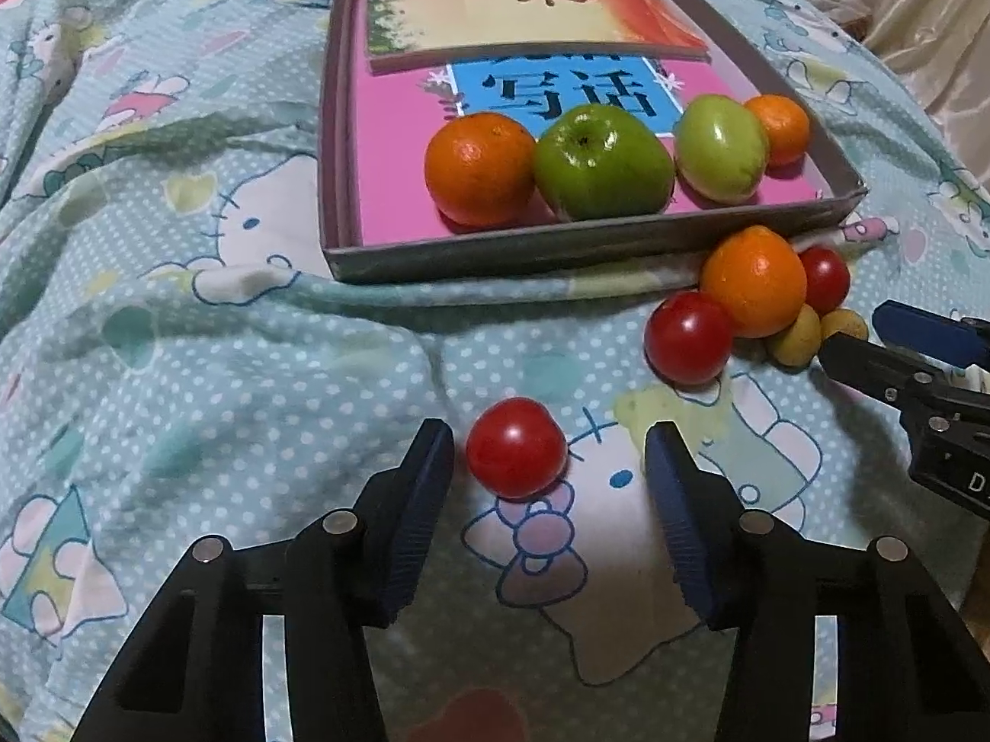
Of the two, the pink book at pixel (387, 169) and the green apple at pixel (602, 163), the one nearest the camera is the green apple.
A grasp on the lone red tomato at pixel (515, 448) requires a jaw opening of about 0.03 m.
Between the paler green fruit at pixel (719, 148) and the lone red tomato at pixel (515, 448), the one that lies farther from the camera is the paler green fruit.
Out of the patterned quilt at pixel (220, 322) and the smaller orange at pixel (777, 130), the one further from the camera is the smaller orange.
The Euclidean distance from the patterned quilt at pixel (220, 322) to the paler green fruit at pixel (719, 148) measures 0.19 m.
